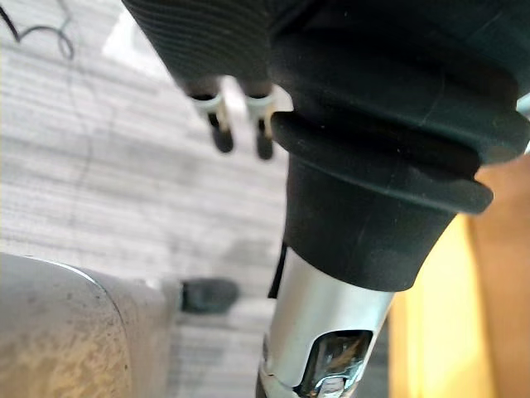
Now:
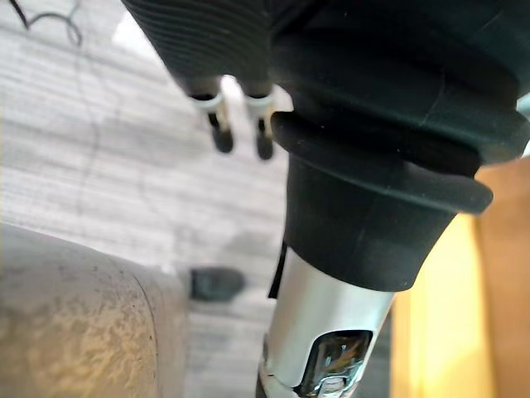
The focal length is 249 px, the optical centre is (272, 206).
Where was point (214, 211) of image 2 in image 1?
[208, 221]
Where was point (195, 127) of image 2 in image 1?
[187, 136]
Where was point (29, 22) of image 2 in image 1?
[20, 36]
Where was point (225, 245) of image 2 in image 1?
[219, 255]
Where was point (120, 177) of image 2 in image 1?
[111, 188]
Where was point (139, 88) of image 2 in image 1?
[130, 99]
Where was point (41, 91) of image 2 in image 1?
[30, 104]
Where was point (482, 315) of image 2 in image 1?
[480, 319]
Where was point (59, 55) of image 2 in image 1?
[48, 68]
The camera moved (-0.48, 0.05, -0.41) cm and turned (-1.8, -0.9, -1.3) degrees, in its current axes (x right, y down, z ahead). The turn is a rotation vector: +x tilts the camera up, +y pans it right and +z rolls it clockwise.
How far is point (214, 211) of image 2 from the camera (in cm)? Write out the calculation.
Match in image 1: (208, 221)
Lens distortion: small
Corrected for the turn = (208, 221) rotated by (1.8, 0.9, 1.3) degrees = (212, 212)
Shift in x = 212 - 214 = -2 px, too small to triangulate
Estimated depth ~ 54.1 cm
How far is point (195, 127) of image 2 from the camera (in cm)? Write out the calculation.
Match in image 1: (187, 136)
Lens distortion: small
Corrected for the turn = (187, 136) rotated by (1.8, 0.9, 1.3) degrees = (192, 126)
Shift in x = 192 - 195 = -3 px, too small to triangulate
Estimated depth ~ 58.1 cm
